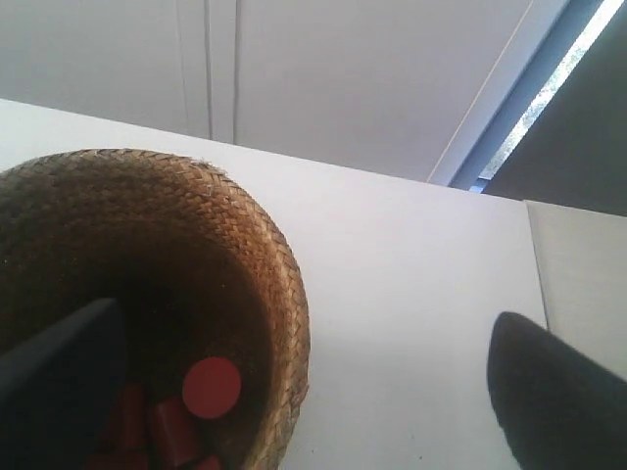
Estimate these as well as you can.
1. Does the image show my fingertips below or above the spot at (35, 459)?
above
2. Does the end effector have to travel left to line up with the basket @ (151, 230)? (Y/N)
Y
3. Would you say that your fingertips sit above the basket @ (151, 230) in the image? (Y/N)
N
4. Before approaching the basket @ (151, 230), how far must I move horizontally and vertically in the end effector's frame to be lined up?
left 0.126 m, down 0.076 m
